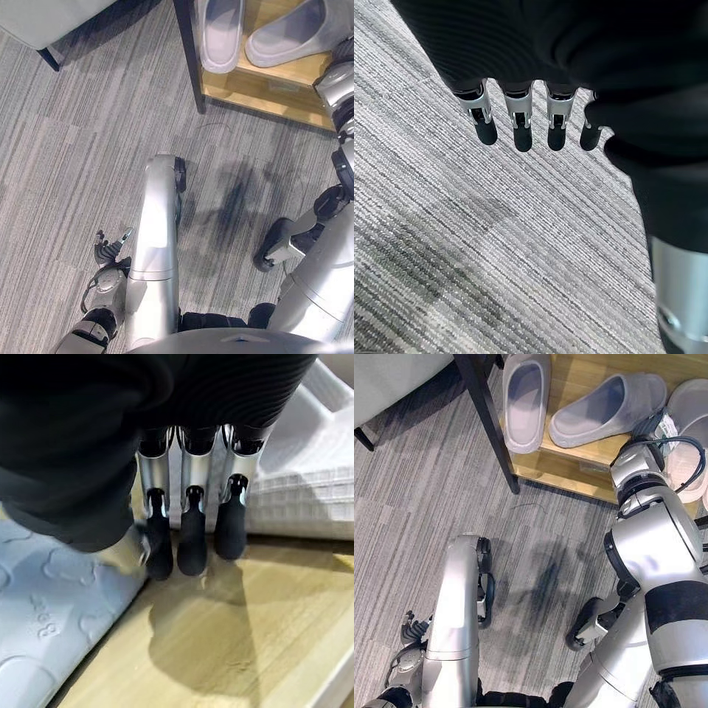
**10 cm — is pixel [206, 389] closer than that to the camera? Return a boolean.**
True

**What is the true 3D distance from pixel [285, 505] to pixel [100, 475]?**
About 10.8 cm

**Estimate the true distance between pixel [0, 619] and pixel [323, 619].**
About 15.8 cm

